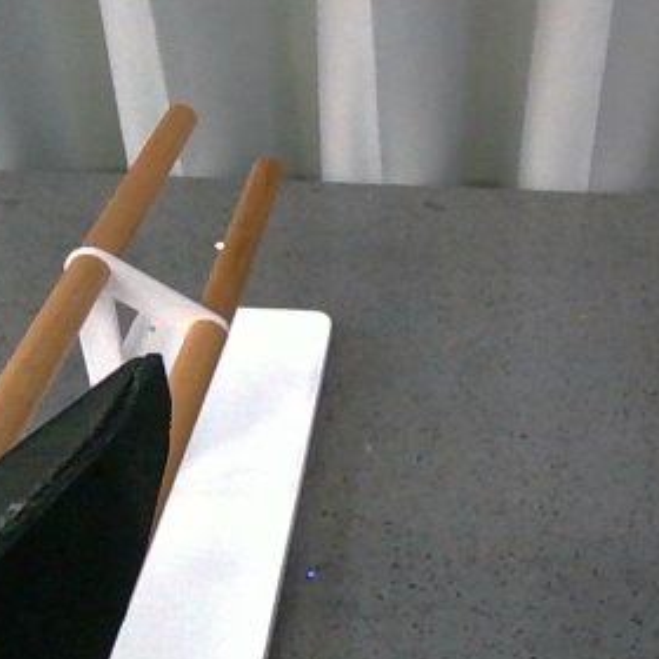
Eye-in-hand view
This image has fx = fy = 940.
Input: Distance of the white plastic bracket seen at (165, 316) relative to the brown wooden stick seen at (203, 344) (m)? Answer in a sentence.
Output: That's roughly 0.02 m.
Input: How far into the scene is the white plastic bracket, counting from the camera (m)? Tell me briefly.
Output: Close to 0.35 m.
